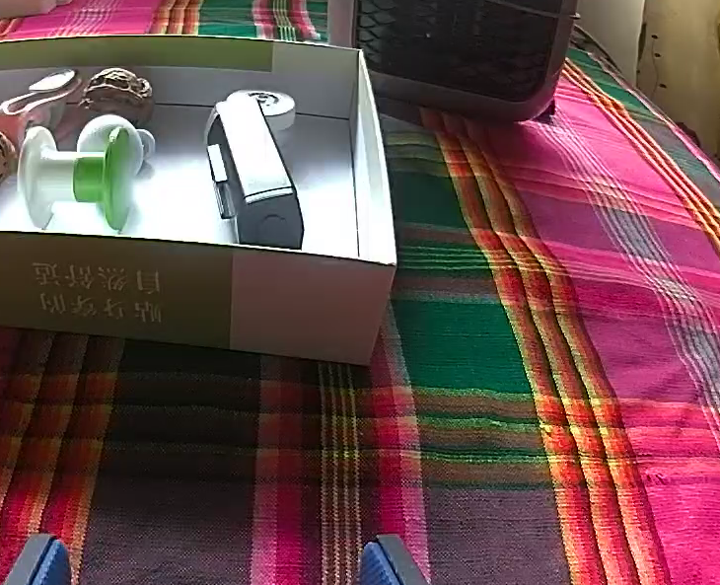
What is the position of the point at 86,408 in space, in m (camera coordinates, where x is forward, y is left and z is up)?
(0.134, 0.066, -0.027)

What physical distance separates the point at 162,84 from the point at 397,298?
14.8 cm

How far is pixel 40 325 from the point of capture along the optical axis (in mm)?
146

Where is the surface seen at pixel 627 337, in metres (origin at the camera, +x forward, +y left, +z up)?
(0.194, -0.093, -0.012)

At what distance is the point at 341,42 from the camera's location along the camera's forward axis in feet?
0.91

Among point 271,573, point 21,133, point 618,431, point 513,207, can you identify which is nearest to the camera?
point 271,573

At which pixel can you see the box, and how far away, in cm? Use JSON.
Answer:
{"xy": [56, 297], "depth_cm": 14.0}

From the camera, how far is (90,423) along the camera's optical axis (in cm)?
13.1

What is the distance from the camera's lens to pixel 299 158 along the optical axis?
9.19 inches

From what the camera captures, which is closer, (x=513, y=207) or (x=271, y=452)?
(x=271, y=452)

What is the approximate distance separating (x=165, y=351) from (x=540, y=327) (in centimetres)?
11.4

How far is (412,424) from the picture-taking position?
0.492 feet

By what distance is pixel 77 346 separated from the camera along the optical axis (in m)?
0.15

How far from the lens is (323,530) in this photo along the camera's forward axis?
4.89 inches

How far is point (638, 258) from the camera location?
235 millimetres

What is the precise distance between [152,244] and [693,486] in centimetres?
16.2

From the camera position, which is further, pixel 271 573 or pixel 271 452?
pixel 271 452
